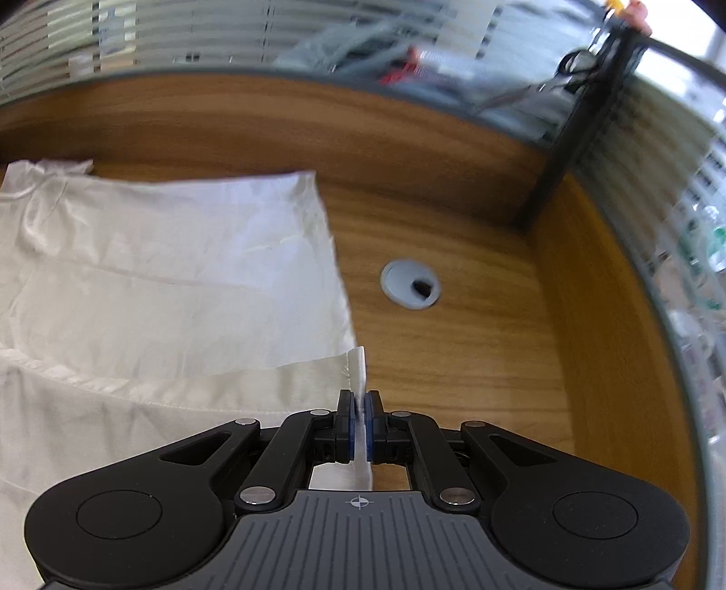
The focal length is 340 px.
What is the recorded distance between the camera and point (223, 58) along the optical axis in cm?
29.8

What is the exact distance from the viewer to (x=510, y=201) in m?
0.412

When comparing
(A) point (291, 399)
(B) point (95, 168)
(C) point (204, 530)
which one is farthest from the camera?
(B) point (95, 168)

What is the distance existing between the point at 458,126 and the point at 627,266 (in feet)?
0.797

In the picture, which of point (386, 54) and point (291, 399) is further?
point (386, 54)

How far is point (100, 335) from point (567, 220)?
50.0 centimetres

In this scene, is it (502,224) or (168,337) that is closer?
(168,337)

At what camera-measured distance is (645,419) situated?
7.87 inches

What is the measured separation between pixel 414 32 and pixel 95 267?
423 mm

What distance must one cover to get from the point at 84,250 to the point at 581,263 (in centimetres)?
54.0

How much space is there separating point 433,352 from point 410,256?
0.117 metres

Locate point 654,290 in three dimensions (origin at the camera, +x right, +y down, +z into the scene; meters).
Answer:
(0.255, -0.024, 0.216)

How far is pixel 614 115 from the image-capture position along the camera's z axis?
26.7cm

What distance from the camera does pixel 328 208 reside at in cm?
37.6

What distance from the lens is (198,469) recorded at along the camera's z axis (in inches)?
2.47

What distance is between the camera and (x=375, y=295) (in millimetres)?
316

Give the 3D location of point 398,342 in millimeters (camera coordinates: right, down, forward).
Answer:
(30, 21, 293)

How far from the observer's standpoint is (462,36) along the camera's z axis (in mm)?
274

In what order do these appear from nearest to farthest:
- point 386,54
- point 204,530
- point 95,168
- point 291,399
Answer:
1. point 204,530
2. point 291,399
3. point 386,54
4. point 95,168

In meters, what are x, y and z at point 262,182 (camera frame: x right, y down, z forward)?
(-0.117, -0.158, 0.364)

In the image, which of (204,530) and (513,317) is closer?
(204,530)

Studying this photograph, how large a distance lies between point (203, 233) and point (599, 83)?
0.484 meters

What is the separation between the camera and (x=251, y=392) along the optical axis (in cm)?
23.6
